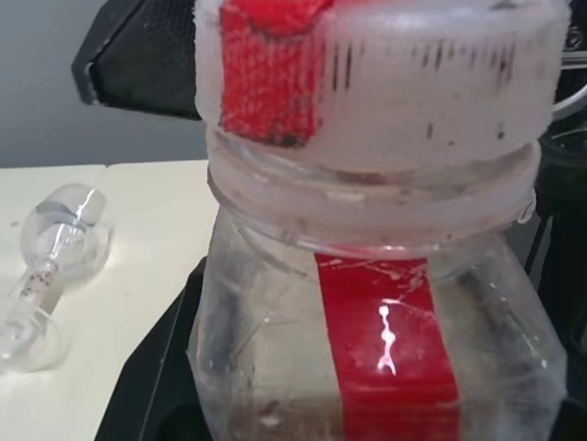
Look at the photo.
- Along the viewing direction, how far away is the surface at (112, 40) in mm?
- 68 millimeters
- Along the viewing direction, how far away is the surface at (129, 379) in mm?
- 65 millimeters
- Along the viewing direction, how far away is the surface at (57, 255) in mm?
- 422 millimeters
